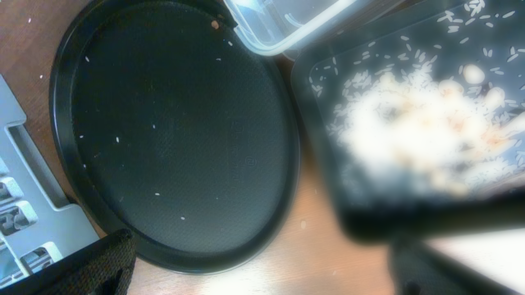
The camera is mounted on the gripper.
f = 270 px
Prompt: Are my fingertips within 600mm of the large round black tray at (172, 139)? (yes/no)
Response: yes

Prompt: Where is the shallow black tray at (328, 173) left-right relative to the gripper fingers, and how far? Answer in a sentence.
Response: The lateral move that lines the hand up with the shallow black tray at (328, 173) is 67mm right.

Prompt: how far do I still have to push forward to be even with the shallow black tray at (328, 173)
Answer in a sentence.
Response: The shallow black tray at (328, 173) lies ahead of the gripper tips, along the gripper axis, by 159mm.

